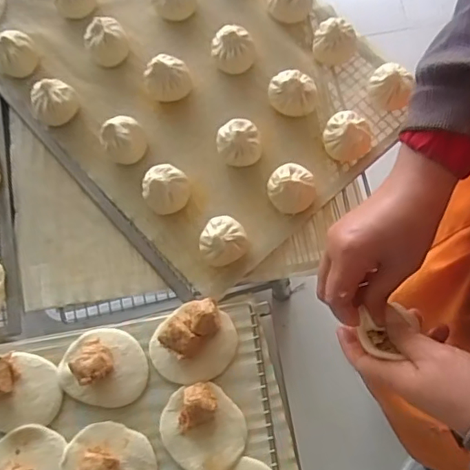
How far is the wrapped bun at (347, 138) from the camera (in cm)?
65.8
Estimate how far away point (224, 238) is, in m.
0.609
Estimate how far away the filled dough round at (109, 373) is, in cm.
58.9
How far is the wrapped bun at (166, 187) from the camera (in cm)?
64.2
